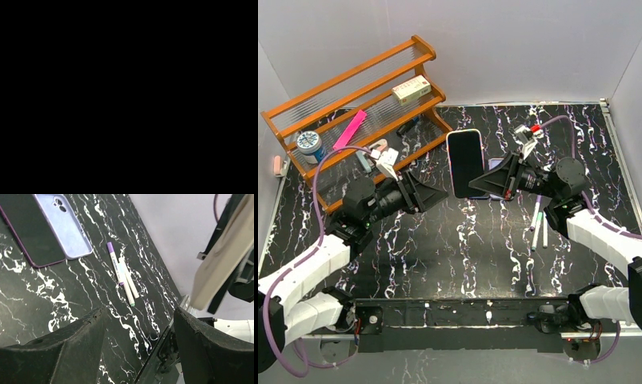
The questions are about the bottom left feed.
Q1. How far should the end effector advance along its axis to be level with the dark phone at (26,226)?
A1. 20.4 centimetres or so.

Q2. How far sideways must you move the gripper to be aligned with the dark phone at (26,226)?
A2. From here, 20.5 centimetres left.

